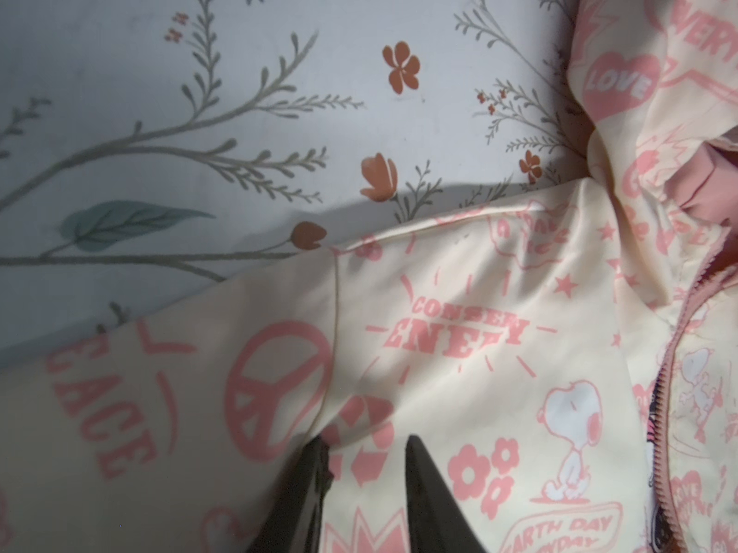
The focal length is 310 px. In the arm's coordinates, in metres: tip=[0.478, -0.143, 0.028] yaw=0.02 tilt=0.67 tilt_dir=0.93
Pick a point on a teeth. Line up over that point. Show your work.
Teeth: pixel (665, 383)
Spot straight below the gripper: (361, 450)
Gap right in the picture: about 0.193 m
Gap up in the picture: about -0.005 m, ignoring height (the point only appears above the landing spot because of the viewpoint)
Picture right, in the arm's axes = (cos(yaw), sin(yaw)) = (cos(0.02), sin(0.02)) = (1.000, 0.020)
Picture up, in the arm's axes = (-sin(yaw), cos(yaw)) = (-0.020, 1.000)
Move = gap right * picture right + gap up * picture up = 0.193 * (1.000, 0.020) + (-0.005) * (-0.020, 1.000) = (0.193, -0.001) m
Target = tip + move = (0.478, -0.143) + (0.193, -0.001) = (0.671, -0.144) m
Distance to move = sqrt(0.193^2 + (-0.001)^2) = 0.193 m
Lined up already (within 0.02 m)? 0.193 >= 0.02, so no
